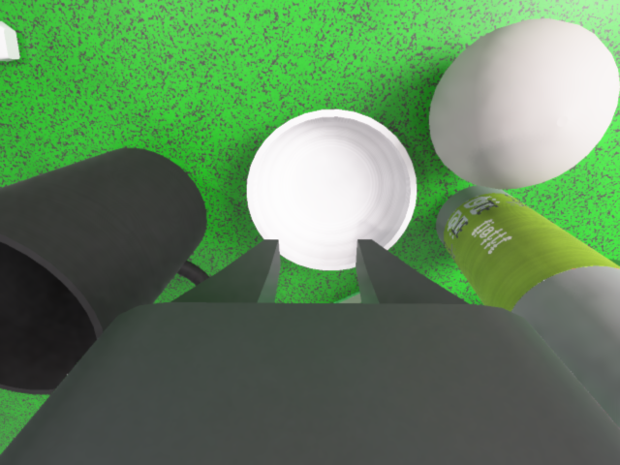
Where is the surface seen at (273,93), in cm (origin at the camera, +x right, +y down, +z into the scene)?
(-2.0, -7.5, 16.9)

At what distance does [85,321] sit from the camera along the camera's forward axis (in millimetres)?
163

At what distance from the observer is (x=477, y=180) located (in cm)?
13.6

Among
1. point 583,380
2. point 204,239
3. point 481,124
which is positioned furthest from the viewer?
point 204,239

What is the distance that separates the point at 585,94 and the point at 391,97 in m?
0.08

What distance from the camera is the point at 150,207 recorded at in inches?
5.89

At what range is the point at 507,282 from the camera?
4.75 inches

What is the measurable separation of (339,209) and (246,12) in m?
0.11

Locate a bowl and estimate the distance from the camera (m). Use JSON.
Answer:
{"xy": [330, 188], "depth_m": 0.186}

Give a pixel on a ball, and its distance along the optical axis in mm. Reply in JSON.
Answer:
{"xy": [524, 104], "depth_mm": 107}

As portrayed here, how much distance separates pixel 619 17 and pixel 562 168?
93 millimetres

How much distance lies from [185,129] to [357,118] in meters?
0.10

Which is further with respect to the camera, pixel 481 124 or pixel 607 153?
pixel 607 153

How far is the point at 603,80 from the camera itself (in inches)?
4.08

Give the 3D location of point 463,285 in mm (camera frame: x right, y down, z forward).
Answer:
(106, 37, 216)

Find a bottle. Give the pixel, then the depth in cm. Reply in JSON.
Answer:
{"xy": [541, 282], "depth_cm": 10.9}

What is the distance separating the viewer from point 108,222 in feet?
0.41

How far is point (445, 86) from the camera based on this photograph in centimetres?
12.8

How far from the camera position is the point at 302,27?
0.507 feet

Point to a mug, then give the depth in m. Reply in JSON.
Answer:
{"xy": [95, 249], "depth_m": 0.114}

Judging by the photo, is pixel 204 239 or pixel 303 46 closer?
pixel 303 46
